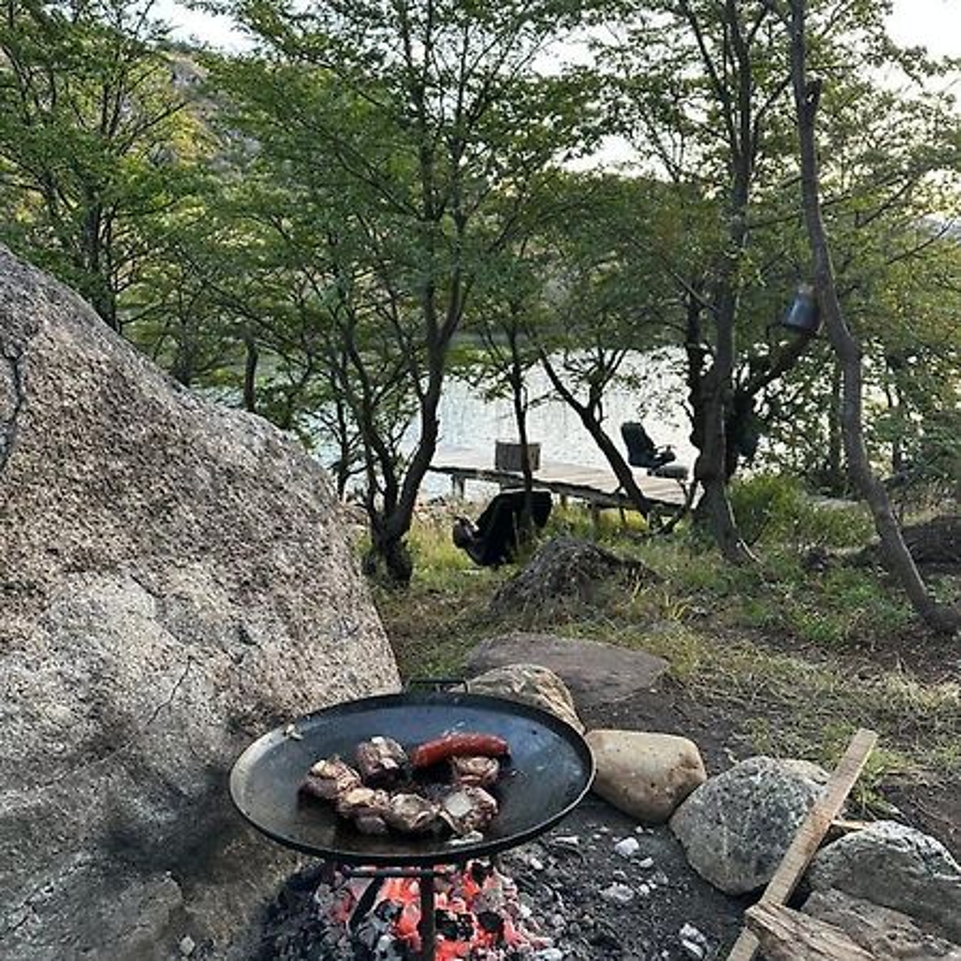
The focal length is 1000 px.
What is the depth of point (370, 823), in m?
1.895
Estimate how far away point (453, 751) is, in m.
2.143
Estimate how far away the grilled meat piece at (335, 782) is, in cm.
199.6
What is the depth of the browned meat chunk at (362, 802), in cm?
192.5
